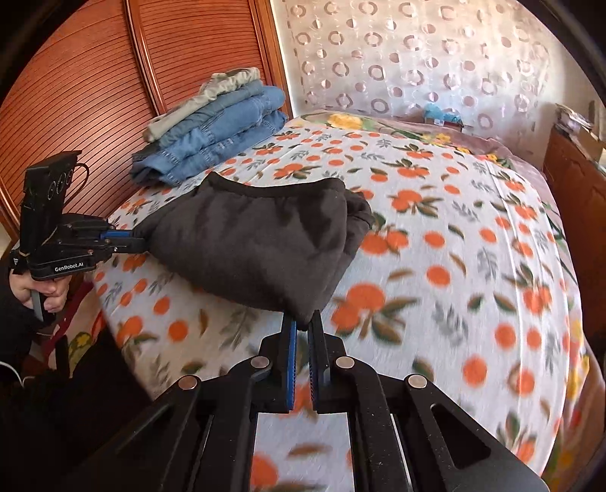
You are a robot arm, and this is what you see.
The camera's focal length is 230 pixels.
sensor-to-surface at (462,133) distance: 92.5 centimeters.
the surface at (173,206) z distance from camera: 22.6 centimeters.
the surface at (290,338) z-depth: 9.4 centimeters.
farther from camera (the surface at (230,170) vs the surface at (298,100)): The surface at (298,100).
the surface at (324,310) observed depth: 16.1 centimeters.
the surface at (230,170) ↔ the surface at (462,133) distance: 126.7 centimeters.
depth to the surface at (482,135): 127.2 centimeters.
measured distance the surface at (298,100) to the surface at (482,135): 172.8 centimeters.
